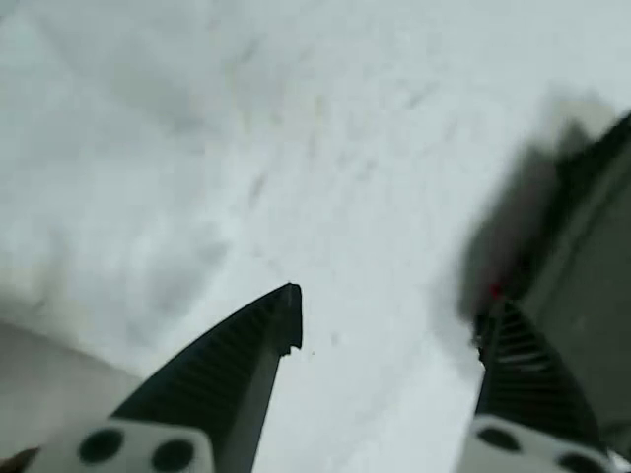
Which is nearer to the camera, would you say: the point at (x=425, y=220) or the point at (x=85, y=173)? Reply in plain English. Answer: the point at (x=85, y=173)
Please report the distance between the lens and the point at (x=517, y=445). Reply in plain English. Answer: Estimated at 0.074 m.
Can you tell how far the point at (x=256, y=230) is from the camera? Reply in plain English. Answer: The depth is 0.237 m.
